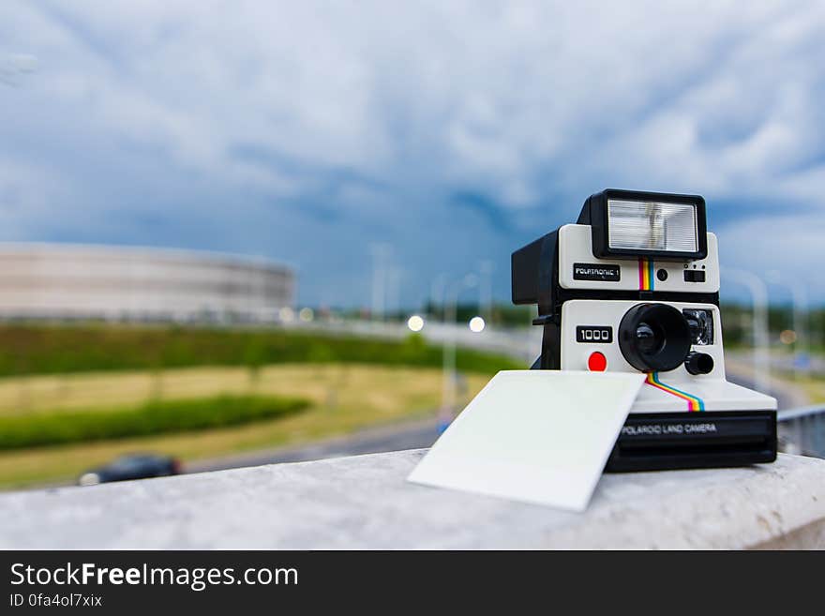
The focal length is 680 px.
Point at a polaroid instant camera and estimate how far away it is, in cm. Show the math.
Position in the image: (647, 327)
Opposite edges: (582, 209), (726, 465)
Size in pixels = √((726 − 582)² + (465 − 209)²) = 294 px
Real size ≈ 15.7 cm
Distance = focal length × real size / size in pixels = 680 × 15.7 / 294 = 36.3 cm
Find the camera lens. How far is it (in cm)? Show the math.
Position in the image: (654, 338)
Opposite edges: (619, 325), (689, 348)
Size in pixels = √((689 − 619)² + (348 − 325)²) = 74 px
Real size ≈ 3.9 cm
Distance = focal length × real size / size in pixels = 680 × 3.9 / 74 = 35.8 cm
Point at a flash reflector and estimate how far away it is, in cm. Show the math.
Position in the image: (646, 225)
Opposite edges: (578, 218), (707, 231)
Size in pixels = √((707 − 578)² + (231 − 218)²) = 130 px
Real size ≈ 7.1 cm
Distance = focal length × real size / size in pixels = 680 × 7.1 / 130 = 37.1 cm
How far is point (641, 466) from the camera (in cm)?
32.2
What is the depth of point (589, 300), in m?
0.362
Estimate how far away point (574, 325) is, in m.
0.358
